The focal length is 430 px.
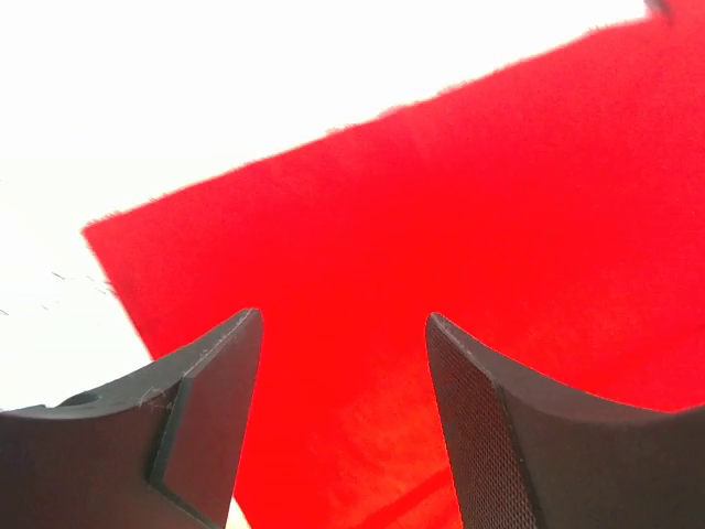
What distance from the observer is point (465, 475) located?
0.326 feet

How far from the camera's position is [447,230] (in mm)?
268

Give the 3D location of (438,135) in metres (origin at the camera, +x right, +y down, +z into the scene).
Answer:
(0.057, -0.080, 0.260)

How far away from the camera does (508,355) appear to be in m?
0.291

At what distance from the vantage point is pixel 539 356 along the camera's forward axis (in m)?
0.297

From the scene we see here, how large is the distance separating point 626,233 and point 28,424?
348mm

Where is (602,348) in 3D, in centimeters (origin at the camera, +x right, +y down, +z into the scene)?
(18.8, 5.8, 31.1)

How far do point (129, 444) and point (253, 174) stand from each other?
19.6cm

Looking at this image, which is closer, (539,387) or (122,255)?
(539,387)

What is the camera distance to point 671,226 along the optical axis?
0.309 metres

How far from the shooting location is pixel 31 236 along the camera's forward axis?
0.722 ft

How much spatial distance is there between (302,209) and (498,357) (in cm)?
16.9

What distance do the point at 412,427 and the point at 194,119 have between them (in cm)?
22.9

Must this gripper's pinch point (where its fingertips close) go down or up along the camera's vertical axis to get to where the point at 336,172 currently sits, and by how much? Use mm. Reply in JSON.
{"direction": "up", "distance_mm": 73}

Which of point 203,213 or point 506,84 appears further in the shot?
point 506,84

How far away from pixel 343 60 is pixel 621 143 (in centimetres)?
19.7

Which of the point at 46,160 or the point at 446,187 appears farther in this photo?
the point at 446,187

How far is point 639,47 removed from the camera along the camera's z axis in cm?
28.2

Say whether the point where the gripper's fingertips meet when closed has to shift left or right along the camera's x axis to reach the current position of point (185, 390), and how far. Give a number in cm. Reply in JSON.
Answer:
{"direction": "left", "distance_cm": 2.9}

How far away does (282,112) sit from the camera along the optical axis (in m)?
0.239

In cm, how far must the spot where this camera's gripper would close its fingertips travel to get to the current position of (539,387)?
7.8

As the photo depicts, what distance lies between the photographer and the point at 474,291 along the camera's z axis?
278 millimetres

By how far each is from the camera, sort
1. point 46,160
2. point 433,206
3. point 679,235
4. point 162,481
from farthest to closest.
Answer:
point 679,235 > point 433,206 > point 46,160 > point 162,481

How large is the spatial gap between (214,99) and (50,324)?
0.149 m

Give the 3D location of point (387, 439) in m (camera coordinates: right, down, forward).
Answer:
(0.028, 0.111, 0.282)

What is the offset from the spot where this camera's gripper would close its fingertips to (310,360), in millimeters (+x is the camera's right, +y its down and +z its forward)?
(-19, 38, 112)

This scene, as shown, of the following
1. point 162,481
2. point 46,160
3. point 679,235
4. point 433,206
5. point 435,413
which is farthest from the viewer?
point 679,235
